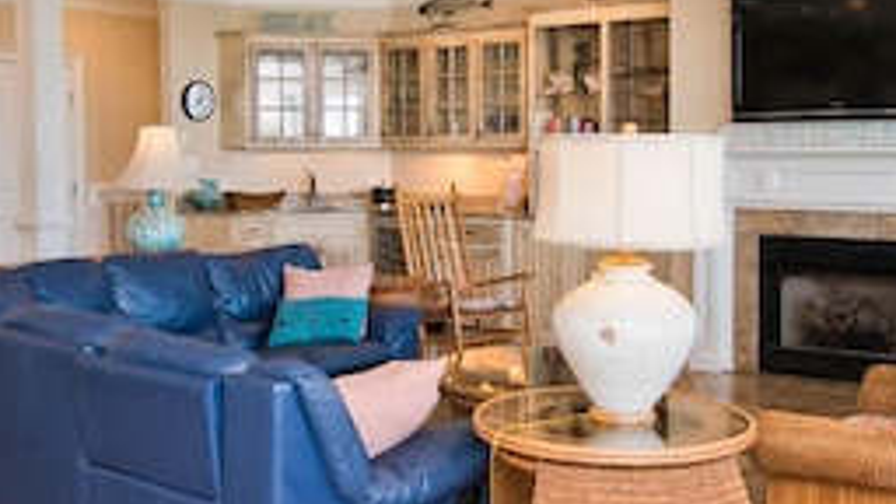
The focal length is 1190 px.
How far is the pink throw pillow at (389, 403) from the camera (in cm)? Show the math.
Edges: (345, 410), (445, 364)
True span: about 28.5 cm
Span in the image = sqrt((445 - 345)^2 + (410 - 364)^2) = 110 px
Distance = focal length * true span / span in the image = 1190 * 28.5 / 110 = 308.3 cm
